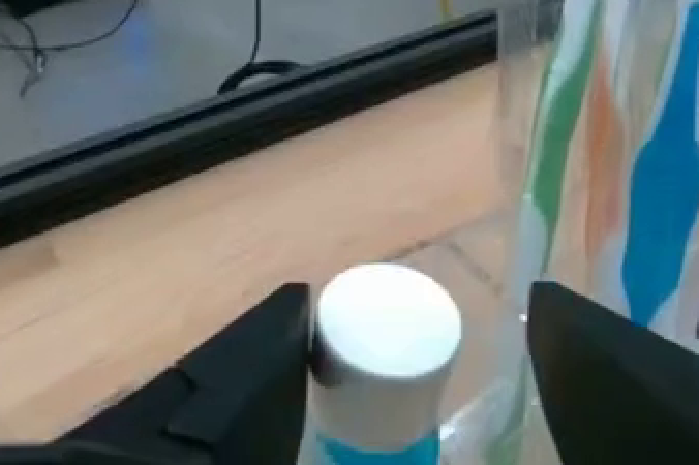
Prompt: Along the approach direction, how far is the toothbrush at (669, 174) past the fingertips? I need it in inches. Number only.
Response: 0.4

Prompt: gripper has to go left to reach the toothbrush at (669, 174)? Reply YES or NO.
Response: NO

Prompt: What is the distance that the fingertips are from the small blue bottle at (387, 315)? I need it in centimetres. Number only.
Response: 1.4

